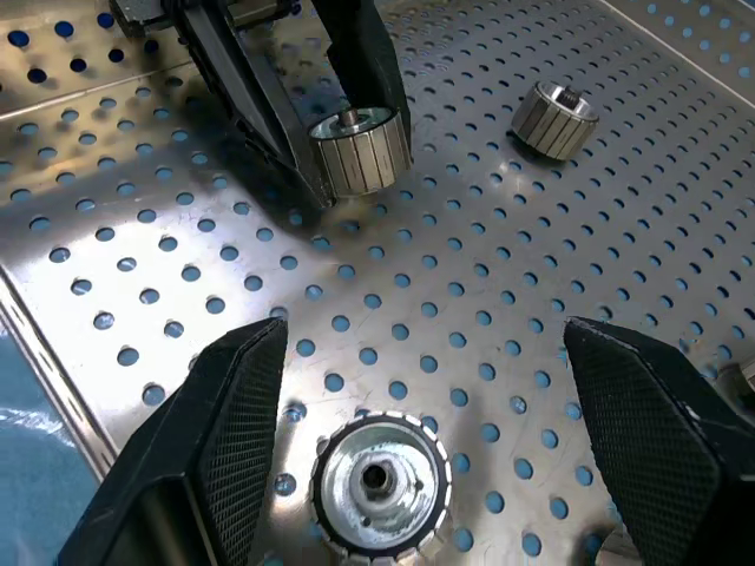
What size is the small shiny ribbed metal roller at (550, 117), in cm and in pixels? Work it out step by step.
Actual size ≈ 3.3 cm
Endpoints: (524, 100), (585, 139)
Size in the image = √((585 - 524)² + (139 - 100)²) = 72 px
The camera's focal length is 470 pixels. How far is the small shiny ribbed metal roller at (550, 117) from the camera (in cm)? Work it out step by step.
Depth = focal length × actual size / size in the image = 470 × 3.3 / 72 = 21.5 cm
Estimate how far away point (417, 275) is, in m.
0.17
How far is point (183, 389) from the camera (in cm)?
7.2
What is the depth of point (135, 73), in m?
0.19
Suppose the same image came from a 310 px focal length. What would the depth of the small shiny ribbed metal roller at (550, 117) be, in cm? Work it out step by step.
Depth = focal length × actual size / size in the image = 310 × 3.3 / 72 = 14.2 cm
